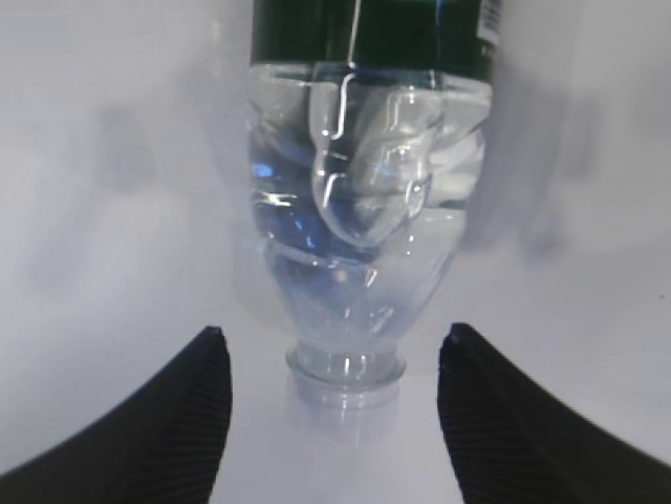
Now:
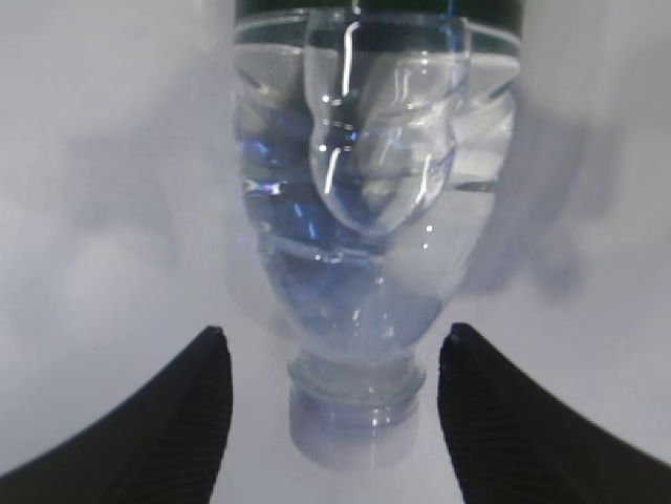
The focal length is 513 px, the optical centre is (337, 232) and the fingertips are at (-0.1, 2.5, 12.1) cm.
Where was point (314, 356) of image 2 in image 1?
[310, 347]
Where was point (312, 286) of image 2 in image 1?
[310, 287]
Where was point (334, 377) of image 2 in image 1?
[327, 366]
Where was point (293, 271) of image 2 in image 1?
[293, 274]
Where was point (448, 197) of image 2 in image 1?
[427, 213]
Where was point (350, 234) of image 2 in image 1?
[344, 244]
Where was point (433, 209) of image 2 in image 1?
[415, 222]
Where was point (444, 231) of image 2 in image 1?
[423, 241]
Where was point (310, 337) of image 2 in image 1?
[306, 331]
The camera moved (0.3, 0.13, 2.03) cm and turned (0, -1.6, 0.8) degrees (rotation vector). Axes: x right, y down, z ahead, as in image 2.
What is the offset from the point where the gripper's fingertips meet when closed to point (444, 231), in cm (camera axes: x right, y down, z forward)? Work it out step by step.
Match in image 1: (423, 241)
Lens distortion: small
With the camera's turn undone = (423, 241) rotated by (0, 1.6, -0.8) degrees = (438, 240)
Parallax in y = 240 - 231 = 9 px, too small to triangulate
Depth by eye ≈ 10.6 cm
Right of the camera = (x - centre x) · depth / focal length = (444 - 337) · 10.6 / 513 = 2.2 cm
Down from the camera = (y - centre y) · depth / focal length = (231 - 232) · 10.6 / 513 = 0.0 cm
Offset = (right, down, depth) - fingertips = (2.2, 0.0, 10.6) - (-0.1, 2.5, 12.1) = (2.3, -2.5, -1.5) cm
Would the fingertips close on that exact spot? no
